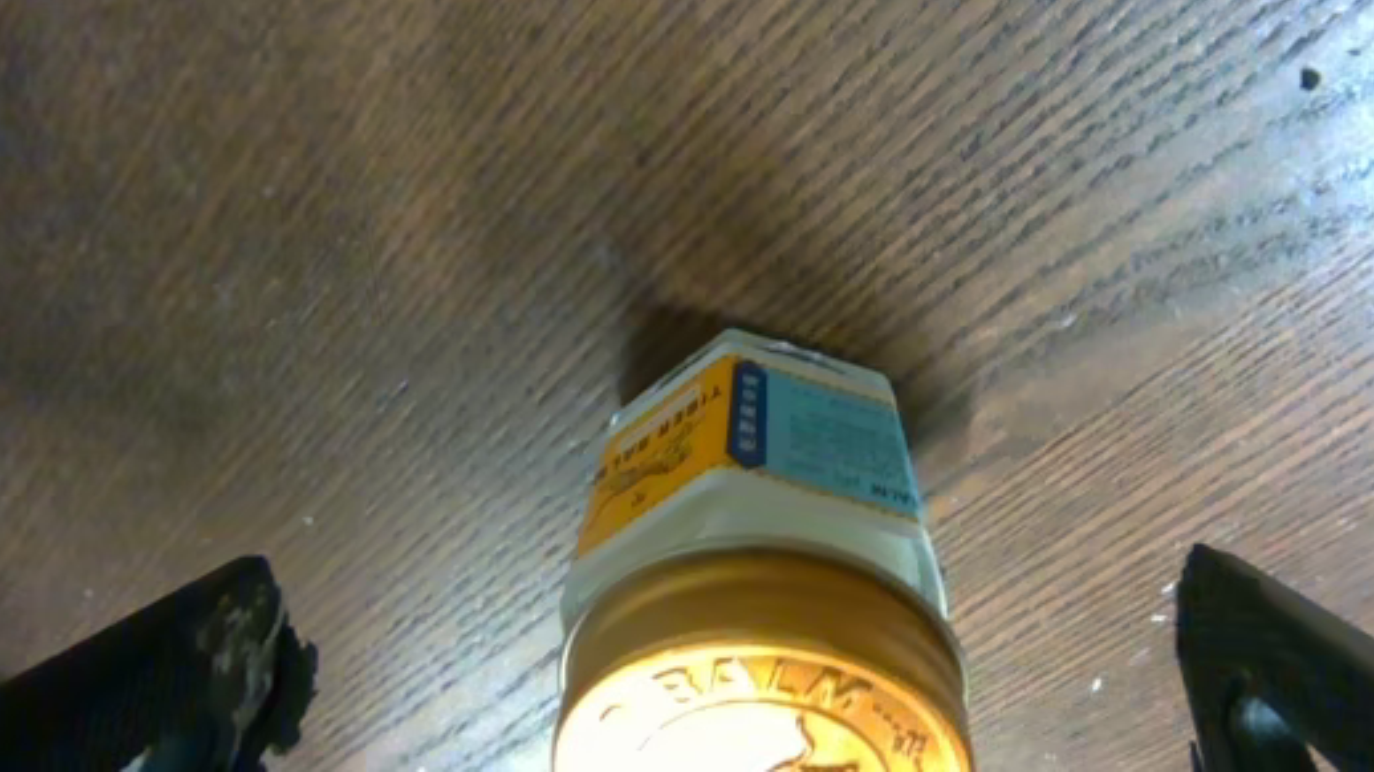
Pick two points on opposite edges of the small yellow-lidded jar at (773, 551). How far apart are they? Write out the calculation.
Physical size ~ 3.6 cm
Edge pixels: (579, 551), (932, 551)
Size in the image = 932 - 579 = 353 px
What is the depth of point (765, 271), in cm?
11.1
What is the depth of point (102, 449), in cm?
13.2
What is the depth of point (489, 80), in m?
0.102
